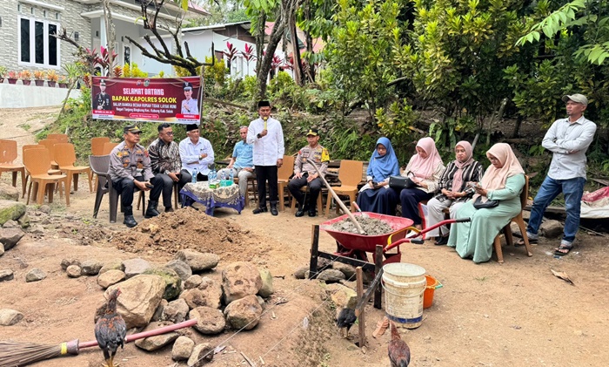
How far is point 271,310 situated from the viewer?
347 centimetres

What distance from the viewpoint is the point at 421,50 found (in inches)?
289

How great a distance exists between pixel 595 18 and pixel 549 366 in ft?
16.4

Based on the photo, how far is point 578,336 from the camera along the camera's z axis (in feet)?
12.3

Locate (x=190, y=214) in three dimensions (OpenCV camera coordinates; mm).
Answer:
(-1479, 394, 5973)

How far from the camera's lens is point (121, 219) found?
707cm

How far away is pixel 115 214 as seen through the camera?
6832 mm

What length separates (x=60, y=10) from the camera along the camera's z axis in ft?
61.8

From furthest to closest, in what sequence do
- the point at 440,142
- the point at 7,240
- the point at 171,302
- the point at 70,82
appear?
the point at 70,82 > the point at 440,142 > the point at 7,240 > the point at 171,302

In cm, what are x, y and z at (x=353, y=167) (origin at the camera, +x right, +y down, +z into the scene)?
(83, -27, 782)

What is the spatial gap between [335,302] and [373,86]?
16.6 feet

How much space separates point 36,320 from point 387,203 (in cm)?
484

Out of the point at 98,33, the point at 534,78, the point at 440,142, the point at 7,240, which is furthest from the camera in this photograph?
the point at 98,33

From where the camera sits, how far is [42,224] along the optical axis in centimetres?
594

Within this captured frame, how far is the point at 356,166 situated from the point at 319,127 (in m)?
2.40

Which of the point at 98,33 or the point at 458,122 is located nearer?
the point at 458,122

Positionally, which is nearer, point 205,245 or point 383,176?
point 205,245

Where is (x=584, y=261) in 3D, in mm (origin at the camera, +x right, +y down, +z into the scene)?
(3297, 923, 5445)

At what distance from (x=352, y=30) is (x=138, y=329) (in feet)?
20.4

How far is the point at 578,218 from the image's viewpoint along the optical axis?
558 centimetres

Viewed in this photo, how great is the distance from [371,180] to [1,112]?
14733 millimetres

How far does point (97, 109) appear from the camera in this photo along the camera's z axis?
10938 millimetres

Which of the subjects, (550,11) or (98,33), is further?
(98,33)
